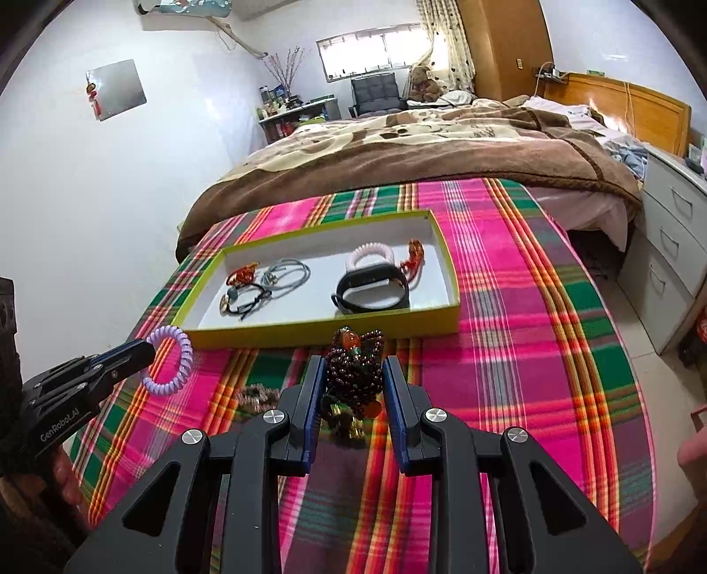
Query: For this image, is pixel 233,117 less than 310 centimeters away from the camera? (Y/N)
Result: Y
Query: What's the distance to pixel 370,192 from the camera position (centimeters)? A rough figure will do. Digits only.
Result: 44
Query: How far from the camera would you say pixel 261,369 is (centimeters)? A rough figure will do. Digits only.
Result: 22
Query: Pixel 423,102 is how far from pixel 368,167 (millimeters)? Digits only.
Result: 2070
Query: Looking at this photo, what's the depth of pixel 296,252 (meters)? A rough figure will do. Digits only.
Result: 0.34
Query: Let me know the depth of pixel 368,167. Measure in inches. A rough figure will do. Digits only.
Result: 29
